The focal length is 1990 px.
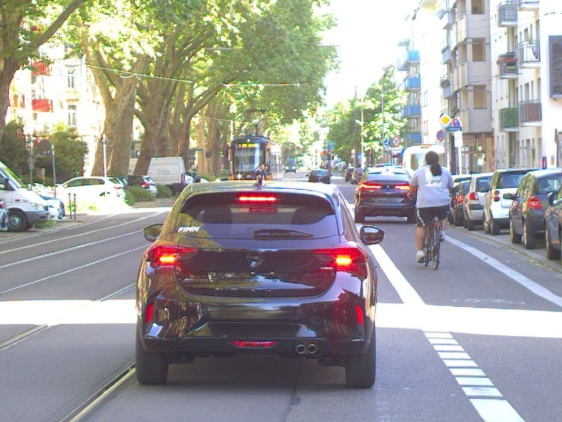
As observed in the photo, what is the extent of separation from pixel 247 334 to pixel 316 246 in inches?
29.5

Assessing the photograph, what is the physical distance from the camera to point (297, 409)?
41.6ft

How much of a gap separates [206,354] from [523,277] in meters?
16.8

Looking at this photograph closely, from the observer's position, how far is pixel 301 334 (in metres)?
13.2

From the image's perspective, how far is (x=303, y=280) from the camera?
1328 centimetres

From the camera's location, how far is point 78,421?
12.3 meters

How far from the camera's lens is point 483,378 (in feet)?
48.7

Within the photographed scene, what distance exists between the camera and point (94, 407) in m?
12.9

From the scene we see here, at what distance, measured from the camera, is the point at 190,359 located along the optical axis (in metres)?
13.7

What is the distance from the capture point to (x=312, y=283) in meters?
13.2

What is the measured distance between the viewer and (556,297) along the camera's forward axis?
25.1 m

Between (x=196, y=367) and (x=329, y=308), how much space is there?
1020mm

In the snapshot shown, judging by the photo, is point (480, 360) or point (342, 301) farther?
point (480, 360)

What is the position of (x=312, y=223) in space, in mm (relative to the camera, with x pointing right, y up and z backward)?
(216, -81, -13472)

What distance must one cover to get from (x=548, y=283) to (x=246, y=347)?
1523cm

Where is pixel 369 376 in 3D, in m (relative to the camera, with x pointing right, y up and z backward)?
(0.60, -1.12, -13.59)

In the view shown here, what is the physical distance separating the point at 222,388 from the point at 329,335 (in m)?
0.85

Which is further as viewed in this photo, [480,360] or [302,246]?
[480,360]

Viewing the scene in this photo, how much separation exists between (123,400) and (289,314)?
1.23 meters

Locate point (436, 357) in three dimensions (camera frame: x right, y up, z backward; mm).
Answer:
(1283, -1206, -16463)
